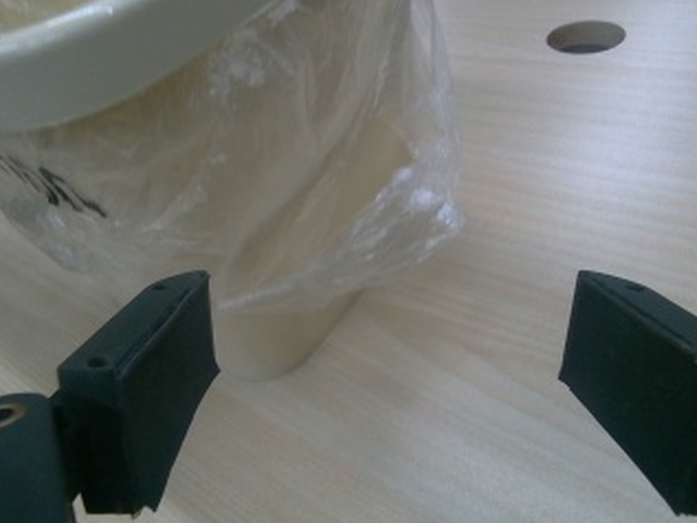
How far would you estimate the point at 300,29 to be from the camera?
126mm

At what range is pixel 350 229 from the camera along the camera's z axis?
0.179m

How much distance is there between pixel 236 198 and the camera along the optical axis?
0.444 ft

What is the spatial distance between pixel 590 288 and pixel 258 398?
5.76 inches

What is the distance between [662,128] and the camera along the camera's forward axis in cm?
25.3

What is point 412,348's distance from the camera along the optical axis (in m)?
0.198

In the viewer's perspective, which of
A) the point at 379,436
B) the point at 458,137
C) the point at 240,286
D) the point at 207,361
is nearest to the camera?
the point at 207,361

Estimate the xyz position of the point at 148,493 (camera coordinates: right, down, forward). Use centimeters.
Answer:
(-3.0, 3.4, 7.0)

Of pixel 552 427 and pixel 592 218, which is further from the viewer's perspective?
pixel 592 218

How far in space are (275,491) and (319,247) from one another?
0.293 feet

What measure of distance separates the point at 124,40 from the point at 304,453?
0.478 feet

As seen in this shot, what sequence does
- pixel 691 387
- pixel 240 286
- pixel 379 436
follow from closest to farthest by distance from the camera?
pixel 691 387
pixel 240 286
pixel 379 436

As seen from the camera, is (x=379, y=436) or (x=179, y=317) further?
(x=379, y=436)

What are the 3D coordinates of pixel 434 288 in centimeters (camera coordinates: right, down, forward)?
(3.8, 1.2, 21.5)

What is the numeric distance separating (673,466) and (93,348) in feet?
0.283

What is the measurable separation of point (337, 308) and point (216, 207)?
0.285ft

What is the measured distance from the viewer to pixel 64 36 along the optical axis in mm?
89

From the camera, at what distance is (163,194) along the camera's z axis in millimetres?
124

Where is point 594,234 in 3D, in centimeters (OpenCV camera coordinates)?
(11.1, -1.2, 21.6)

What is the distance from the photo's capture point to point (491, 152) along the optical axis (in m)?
0.270

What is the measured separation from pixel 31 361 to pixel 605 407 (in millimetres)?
259

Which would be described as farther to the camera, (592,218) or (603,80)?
(603,80)

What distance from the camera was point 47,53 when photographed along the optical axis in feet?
0.297
